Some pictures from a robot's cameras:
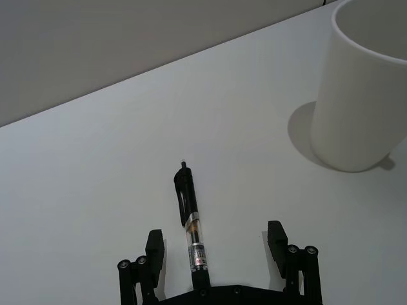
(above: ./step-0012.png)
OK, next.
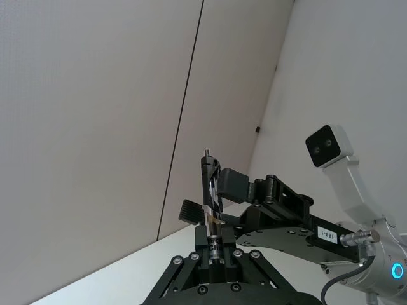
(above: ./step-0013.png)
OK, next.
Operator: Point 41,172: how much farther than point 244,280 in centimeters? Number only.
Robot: 16.0
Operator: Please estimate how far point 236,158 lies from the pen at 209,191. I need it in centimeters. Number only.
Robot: 60.6
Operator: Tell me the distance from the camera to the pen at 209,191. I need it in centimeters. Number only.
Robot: 16.8
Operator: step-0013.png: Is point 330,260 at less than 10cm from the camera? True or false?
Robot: false
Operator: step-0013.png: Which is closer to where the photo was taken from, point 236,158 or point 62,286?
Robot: point 62,286
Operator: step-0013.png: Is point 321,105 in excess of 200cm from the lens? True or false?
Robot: false
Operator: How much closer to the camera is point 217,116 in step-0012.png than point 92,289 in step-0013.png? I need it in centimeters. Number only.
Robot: 10.7
